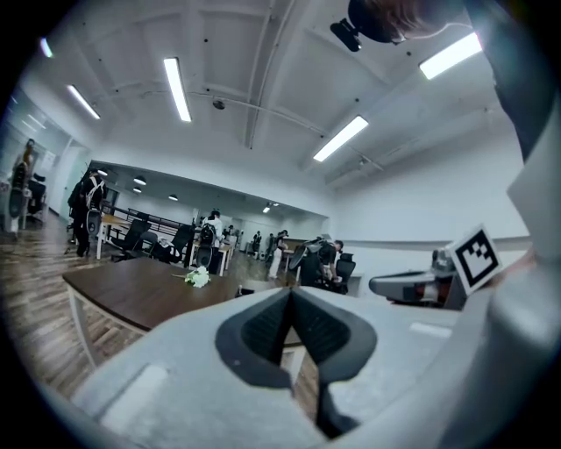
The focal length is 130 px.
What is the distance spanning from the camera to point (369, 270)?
2493 millimetres

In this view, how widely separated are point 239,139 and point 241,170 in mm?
894

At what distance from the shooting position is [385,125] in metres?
1.63

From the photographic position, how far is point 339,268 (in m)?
2.48

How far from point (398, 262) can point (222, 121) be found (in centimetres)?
478.2

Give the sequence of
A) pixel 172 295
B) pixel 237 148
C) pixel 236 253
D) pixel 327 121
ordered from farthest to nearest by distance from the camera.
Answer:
1. pixel 236 253
2. pixel 237 148
3. pixel 327 121
4. pixel 172 295

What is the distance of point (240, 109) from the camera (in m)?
2.14

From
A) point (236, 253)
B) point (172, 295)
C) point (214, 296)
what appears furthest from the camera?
point (236, 253)

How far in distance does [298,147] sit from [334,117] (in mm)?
1196

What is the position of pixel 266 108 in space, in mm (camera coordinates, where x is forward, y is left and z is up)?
(1925, 342, 2060)

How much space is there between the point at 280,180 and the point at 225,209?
246.3cm

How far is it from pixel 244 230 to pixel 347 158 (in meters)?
4.10

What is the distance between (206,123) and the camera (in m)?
2.54

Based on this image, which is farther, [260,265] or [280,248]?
[260,265]

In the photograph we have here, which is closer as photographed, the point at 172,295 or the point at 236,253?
the point at 172,295

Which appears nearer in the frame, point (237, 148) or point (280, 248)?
point (237, 148)

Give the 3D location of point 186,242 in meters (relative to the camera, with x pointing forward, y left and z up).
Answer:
(2.346, 2.035, -0.405)

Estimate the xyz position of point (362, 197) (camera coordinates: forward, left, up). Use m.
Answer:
(2.958, -1.901, 0.619)

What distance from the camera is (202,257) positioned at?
225.1cm

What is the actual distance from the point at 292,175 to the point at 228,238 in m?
3.24

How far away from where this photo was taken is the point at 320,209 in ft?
12.09

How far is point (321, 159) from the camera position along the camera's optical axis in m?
2.36

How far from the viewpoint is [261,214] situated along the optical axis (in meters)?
5.13
